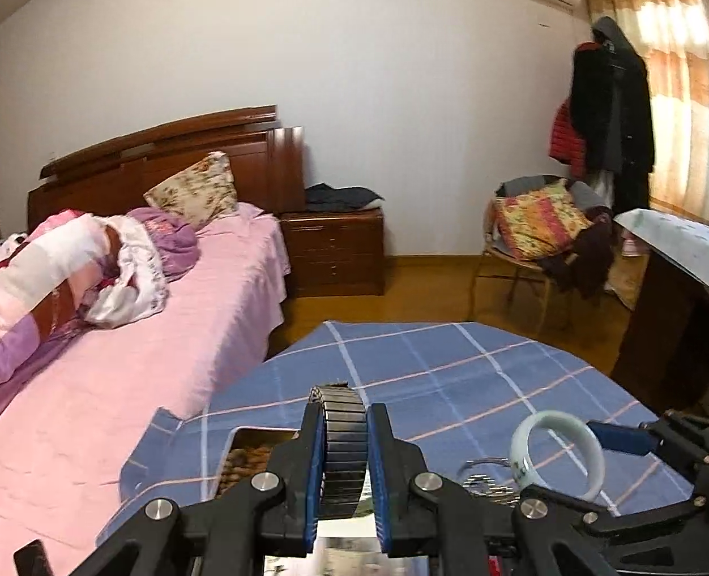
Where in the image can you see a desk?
(707, 285)

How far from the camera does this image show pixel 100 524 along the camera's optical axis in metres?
0.305

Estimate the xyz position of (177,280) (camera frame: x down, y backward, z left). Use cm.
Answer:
(-3.8, -108.8, 60.3)

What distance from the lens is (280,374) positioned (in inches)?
16.20

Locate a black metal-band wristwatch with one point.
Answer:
[344,446]

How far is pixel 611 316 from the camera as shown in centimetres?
174.6

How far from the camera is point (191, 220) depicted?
1511 millimetres

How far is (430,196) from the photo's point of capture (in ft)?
7.017

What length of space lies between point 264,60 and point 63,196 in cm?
152.5

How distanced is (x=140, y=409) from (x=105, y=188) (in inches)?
70.34

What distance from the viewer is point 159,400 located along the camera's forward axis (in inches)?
22.09

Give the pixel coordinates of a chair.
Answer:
(517, 266)

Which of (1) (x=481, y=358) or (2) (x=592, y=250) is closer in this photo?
(1) (x=481, y=358)

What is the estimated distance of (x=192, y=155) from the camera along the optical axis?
65.65 inches

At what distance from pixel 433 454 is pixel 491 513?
27.4 cm

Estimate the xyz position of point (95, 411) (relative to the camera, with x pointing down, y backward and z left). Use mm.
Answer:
(228, -511, 507)

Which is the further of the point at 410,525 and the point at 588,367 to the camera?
the point at 588,367

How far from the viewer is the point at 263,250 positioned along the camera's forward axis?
138.8 centimetres

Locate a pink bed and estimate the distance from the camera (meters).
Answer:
(83, 387), 0.569 meters

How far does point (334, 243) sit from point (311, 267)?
0.175 meters

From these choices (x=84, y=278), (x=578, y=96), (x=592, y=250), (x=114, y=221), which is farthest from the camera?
(x=578, y=96)
